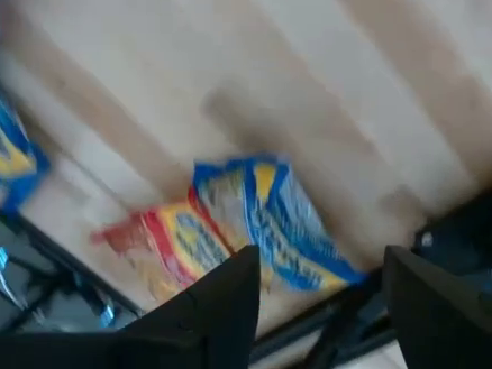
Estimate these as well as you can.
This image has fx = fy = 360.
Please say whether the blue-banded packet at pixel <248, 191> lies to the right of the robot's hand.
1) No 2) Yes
1
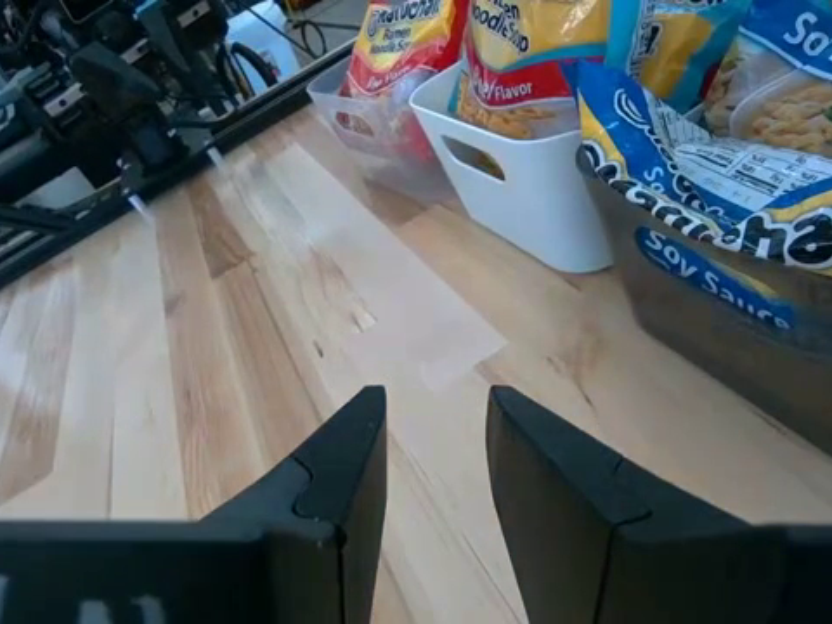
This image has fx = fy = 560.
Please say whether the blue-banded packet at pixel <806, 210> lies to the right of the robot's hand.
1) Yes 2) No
1
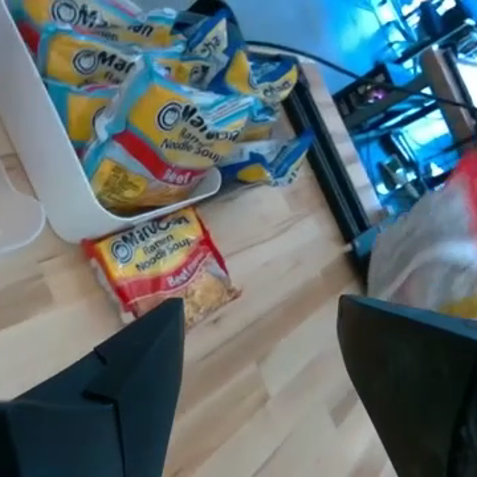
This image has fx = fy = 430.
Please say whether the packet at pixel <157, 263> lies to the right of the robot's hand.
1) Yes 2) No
2
